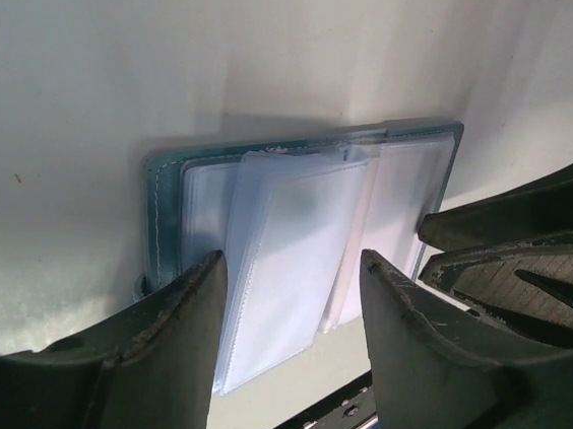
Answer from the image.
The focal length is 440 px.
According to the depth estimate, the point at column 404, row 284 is 10.9 cm from the camera.
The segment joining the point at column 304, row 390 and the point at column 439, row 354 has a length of 19.7 cm.
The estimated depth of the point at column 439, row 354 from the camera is 6.6 cm.
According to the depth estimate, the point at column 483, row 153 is 24.3 cm from the camera.
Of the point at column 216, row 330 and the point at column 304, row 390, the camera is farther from the point at column 304, row 390.
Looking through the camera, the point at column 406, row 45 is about 16.5 cm away.
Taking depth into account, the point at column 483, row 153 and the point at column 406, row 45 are 10.6 cm apart.
